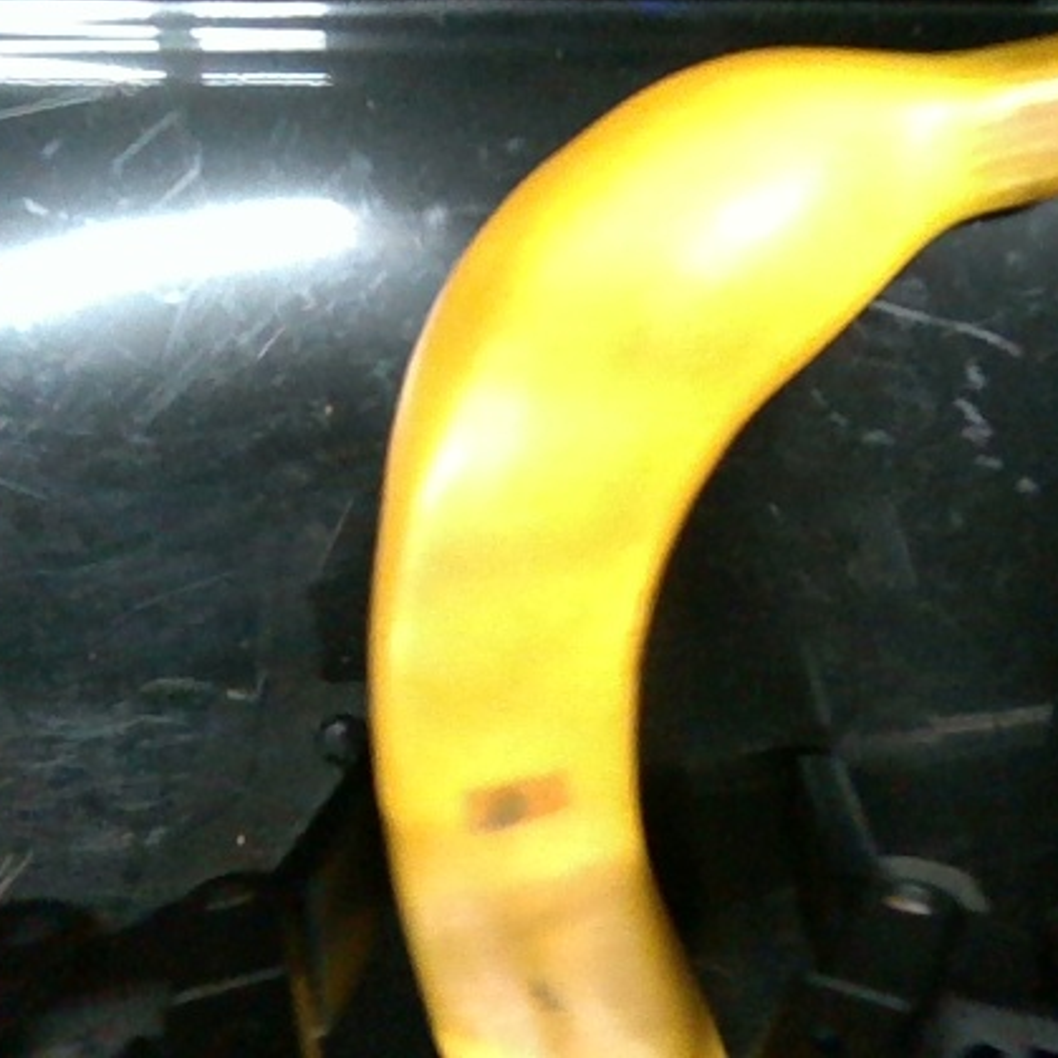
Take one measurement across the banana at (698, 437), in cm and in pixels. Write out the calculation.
Real size ≈ 12.9 cm
Endpoints: (421, 998), (888, 54)
Size in pixels = √((888 − 421)² + (998 − 54)²) = 1053 px
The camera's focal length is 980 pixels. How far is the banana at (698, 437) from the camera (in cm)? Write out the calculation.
Distance = focal length × real size ÷ size in pixels = 980 × 12.9 ÷ 1053 = 12.0 cm
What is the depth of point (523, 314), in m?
0.11
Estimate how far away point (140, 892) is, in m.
0.16
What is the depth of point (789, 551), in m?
0.14
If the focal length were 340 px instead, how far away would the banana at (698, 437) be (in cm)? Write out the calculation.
Distance = focal length × real size ÷ size in pixels = 340 × 12.9 ÷ 1053 = 4.2 cm
